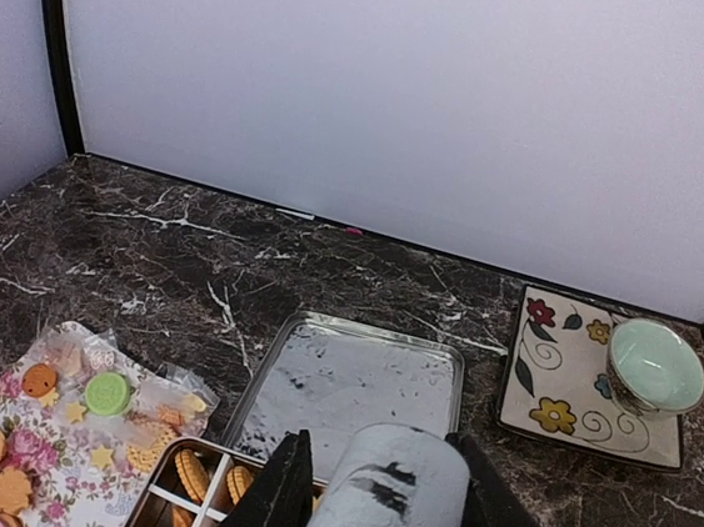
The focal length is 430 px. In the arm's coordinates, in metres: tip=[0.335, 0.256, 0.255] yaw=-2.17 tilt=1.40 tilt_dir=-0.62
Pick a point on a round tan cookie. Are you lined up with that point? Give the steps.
Round tan cookie: at (194, 477)
Where the gripper would land if it went straight down: (377, 451)
Offset right in the picture ~ -0.103 m
Offset up in the picture ~ 0.058 m (measured in the arm's xy plane; from this camera angle, the point appears below the landing spot)
Picture right, in the arm's axes = (cos(yaw), sin(yaw)) = (cos(-2.17), sin(-2.17)) = (-0.564, -0.826)
Picture up, in the arm's axes = (-sin(yaw), cos(yaw)) = (0.826, -0.564)
Move = offset right * picture right + offset up * picture up = -0.103 * (-0.564, -0.826) + 0.058 * (0.826, -0.564) = (0.106, 0.052) m
Target = tip + move = (0.335, 0.256) + (0.106, 0.052) = (0.441, 0.308) m
Length of the move = sqrt(0.106**2 + 0.052**2) = 0.118 m
Lined up (within 0.02 m)? 0.118 >= 0.02, so no
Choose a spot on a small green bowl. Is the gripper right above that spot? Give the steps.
Small green bowl: at (655, 371)
Where the gripper would land if it went straight down: (377, 451)
Offset right in the picture ~ 0.323 m
Offset up in the picture ~ 0.174 m
Picture right, in the arm's axes = (cos(yaw), sin(yaw)) = (cos(-2.17), sin(-2.17)) = (-0.564, -0.826)
Picture up, in the arm's axes = (-sin(yaw), cos(yaw)) = (0.826, -0.564)
Move = offset right * picture right + offset up * picture up = 0.323 * (-0.564, -0.826) + 0.174 * (0.826, -0.564) = (-0.038, -0.365) m
Target = tip + move = (0.335, 0.256) + (-0.038, -0.365) = (0.297, -0.109) m
Length of the move = sqrt((-0.038)**2 + (-0.365)**2) = 0.367 m
Lined up (within 0.02 m)? 0.367 >= 0.02, so no
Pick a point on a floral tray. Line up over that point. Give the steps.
Floral tray: at (555, 390)
Where the gripper would land if it went straight down: (377, 451)
Offset right in the picture ~ 0.211 m
Offset up in the picture ~ 0.180 m
Picture right, in the arm's axes = (cos(yaw), sin(yaw)) = (cos(-2.17), sin(-2.17)) = (-0.564, -0.826)
Picture up, in the arm's axes = (-sin(yaw), cos(yaw)) = (0.826, -0.564)
Move = offset right * picture right + offset up * picture up = 0.211 * (-0.564, -0.826) + 0.180 * (0.826, -0.564) = (0.030, -0.276) m
Target = tip + move = (0.335, 0.256) + (0.030, -0.276) = (0.365, -0.020) m
Length of the move = sqrt(0.030**2 + (-0.276)**2) = 0.278 m
Lined up already (within 0.02 m)? 0.278 >= 0.02, so no
